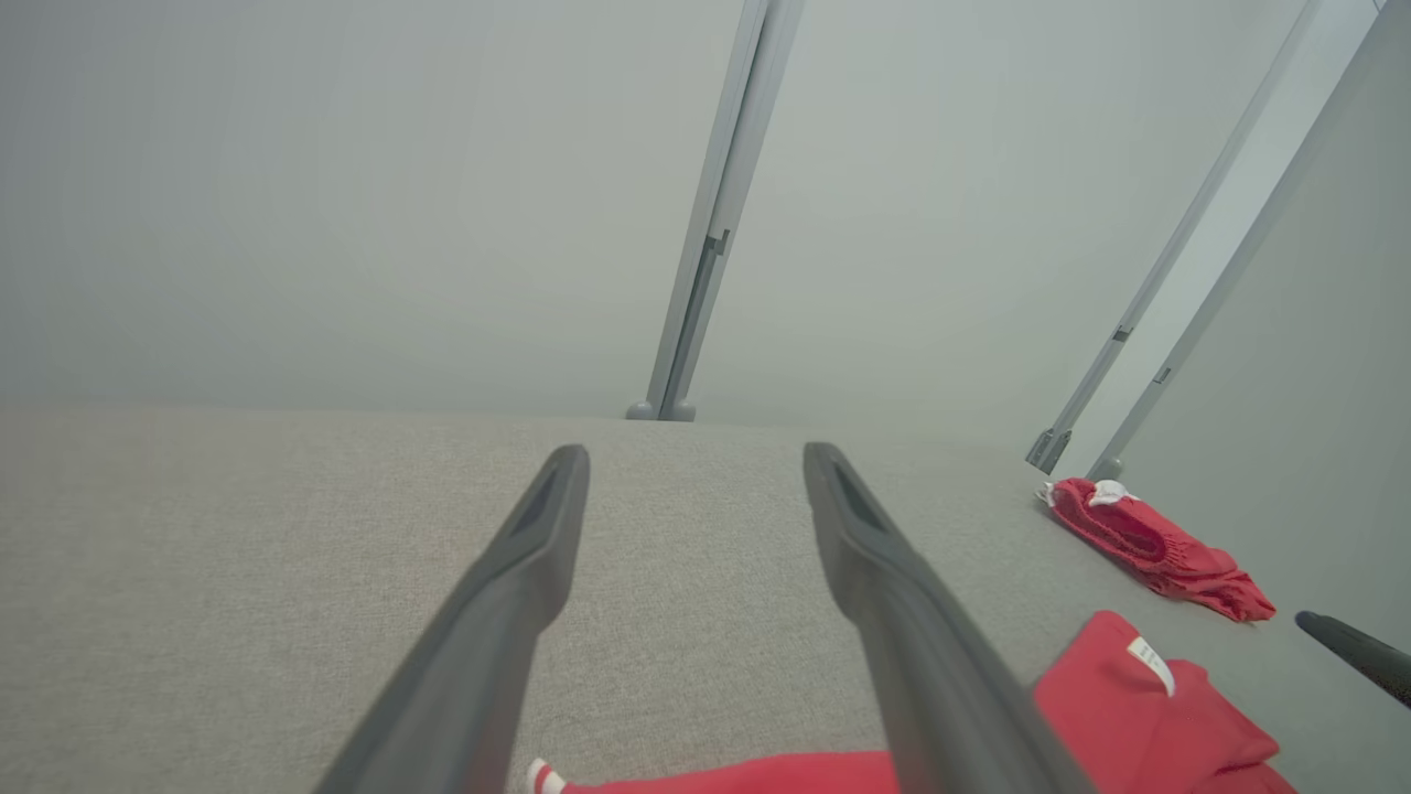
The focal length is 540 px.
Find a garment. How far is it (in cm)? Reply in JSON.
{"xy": [1187, 571], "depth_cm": 42.8}
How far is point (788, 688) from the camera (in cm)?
25.7
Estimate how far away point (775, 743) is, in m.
0.232
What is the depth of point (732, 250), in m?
0.718
